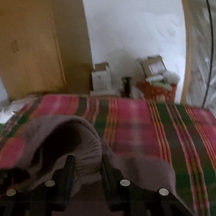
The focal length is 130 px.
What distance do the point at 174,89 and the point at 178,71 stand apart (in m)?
0.28

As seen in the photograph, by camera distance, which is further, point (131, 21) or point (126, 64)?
point (126, 64)

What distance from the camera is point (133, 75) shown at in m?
1.28

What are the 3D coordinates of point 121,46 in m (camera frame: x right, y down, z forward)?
(0.149, -0.603, 1.168)

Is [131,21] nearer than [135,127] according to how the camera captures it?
No

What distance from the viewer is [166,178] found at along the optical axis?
12.6 cm

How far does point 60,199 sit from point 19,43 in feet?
3.64

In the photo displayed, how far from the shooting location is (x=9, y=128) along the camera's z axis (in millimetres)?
357

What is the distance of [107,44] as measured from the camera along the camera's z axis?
1.19 m

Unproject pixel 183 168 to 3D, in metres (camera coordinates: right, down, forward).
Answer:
(0.163, 0.117, 0.217)

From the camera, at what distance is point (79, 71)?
106.0 centimetres

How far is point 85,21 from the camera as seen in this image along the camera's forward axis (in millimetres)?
1066

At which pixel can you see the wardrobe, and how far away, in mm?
[33,39], 722 mm

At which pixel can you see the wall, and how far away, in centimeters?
(130, 18), 99.2 centimeters

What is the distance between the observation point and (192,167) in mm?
215

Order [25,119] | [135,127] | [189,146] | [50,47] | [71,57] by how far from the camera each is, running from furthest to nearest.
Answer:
1. [71,57]
2. [50,47]
3. [25,119]
4. [135,127]
5. [189,146]

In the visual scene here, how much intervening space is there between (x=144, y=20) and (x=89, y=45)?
60.8 centimetres

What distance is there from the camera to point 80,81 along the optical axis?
3.648 ft

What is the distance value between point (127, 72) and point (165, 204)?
51.73 inches
